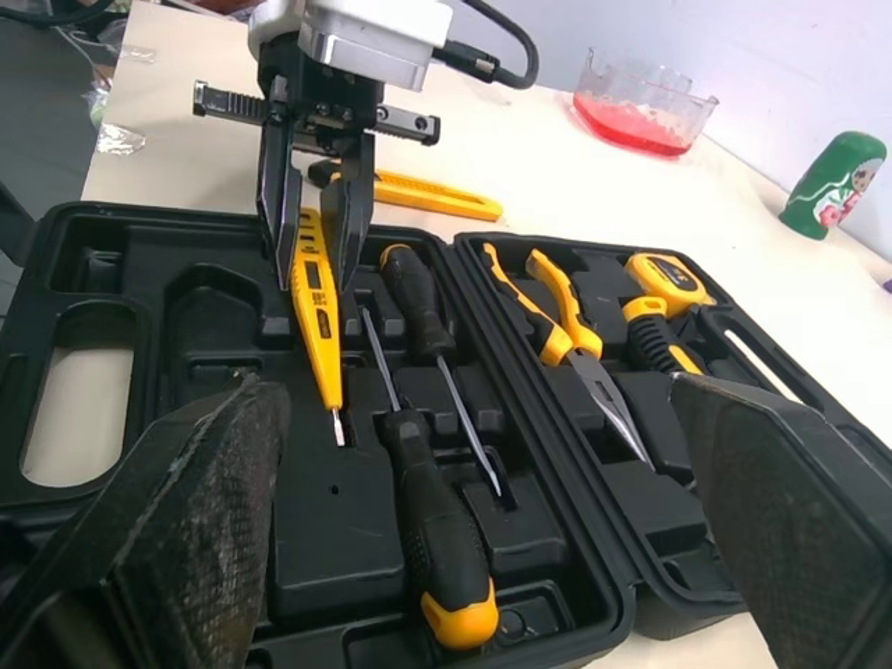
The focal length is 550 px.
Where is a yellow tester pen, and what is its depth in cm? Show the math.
Pixel: (314, 291)
Edge pixels: (301, 330), (337, 325)
Apparent span = sqrt((337 - 301)^2 + (330 - 325)^2) = 36 px
Actual span: about 1.5 cm
Depth = focal length * actual span / apparent span = 550 * 1.5 / 36 = 22.9 cm
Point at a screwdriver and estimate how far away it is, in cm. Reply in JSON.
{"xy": [407, 275], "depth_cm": 27.8}
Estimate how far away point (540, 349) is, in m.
0.270
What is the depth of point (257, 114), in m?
0.242
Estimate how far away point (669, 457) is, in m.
0.230
